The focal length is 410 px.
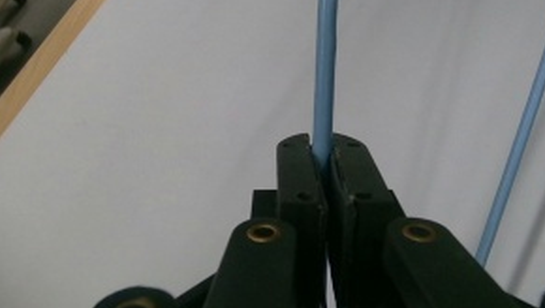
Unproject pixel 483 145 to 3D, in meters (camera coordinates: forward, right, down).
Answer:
(0.207, 0.108, -0.004)

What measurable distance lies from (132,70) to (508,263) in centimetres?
30.7

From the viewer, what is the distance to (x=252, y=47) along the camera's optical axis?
0.989 feet

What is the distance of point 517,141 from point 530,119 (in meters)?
0.014

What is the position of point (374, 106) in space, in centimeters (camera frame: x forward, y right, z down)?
(24.1, 6.1, -2.9)

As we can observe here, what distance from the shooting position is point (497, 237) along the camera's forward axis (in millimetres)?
188

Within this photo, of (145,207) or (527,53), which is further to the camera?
(145,207)

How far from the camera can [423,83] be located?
234 mm

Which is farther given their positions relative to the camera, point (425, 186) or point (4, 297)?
point (4, 297)

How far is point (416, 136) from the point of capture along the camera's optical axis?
0.224 meters

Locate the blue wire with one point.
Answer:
(326, 51)

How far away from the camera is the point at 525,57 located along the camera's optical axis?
0.216m

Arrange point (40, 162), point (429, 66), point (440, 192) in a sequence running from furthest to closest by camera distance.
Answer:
point (40, 162) → point (429, 66) → point (440, 192)

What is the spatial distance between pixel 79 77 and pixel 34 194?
0.113m

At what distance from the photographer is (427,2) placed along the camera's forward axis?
255mm

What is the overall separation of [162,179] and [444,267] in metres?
0.246

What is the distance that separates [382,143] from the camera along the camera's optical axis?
0.230 m

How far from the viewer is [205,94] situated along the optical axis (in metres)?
0.302
